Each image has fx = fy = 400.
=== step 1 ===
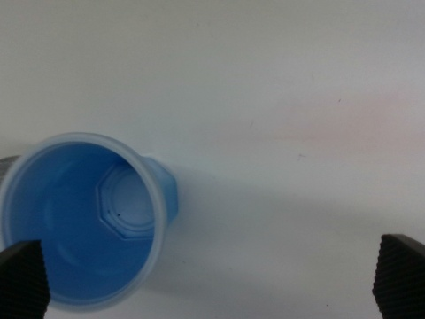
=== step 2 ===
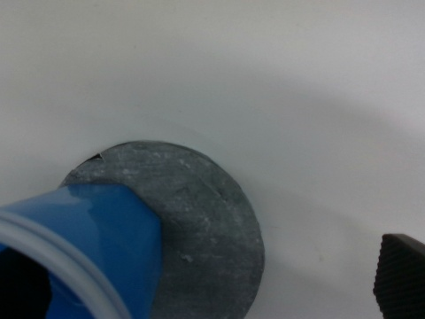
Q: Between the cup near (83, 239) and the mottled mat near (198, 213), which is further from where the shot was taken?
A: The mottled mat.
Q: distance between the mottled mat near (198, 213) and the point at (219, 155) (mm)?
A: Approx. 24 mm.
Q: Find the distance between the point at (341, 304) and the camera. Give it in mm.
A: Approx. 167 mm.
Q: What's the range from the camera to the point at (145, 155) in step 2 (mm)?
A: Approx. 156 mm.
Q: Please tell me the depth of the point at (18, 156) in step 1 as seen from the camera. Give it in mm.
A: Approx. 249 mm.
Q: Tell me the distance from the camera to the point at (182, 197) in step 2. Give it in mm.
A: Approx. 154 mm.
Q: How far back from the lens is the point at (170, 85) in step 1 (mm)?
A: Approx. 239 mm.
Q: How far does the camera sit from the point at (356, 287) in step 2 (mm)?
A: Approx. 165 mm.
